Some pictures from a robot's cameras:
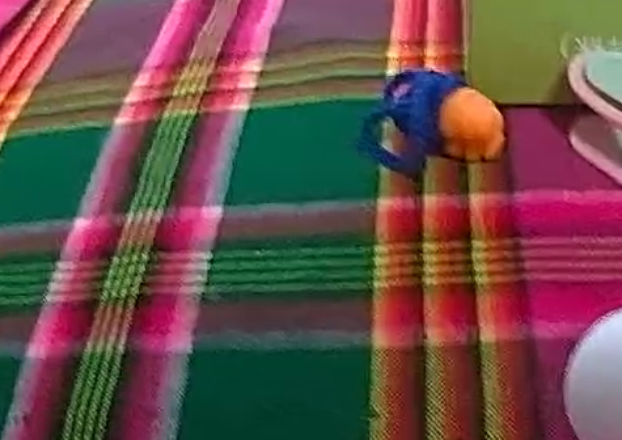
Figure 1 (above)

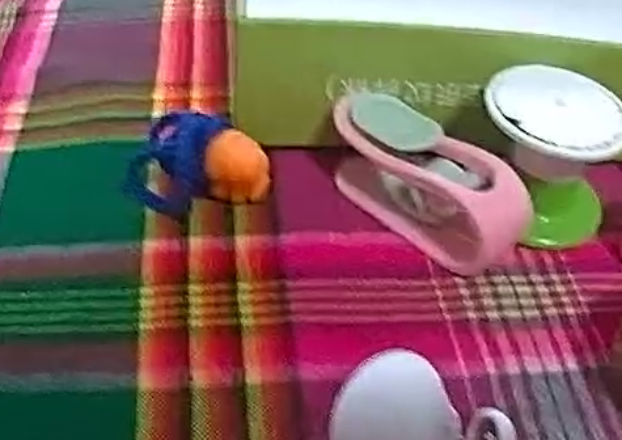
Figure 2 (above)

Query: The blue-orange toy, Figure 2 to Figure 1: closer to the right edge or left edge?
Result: right edge
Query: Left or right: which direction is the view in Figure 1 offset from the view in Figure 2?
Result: left
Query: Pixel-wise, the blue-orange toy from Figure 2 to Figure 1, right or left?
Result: right
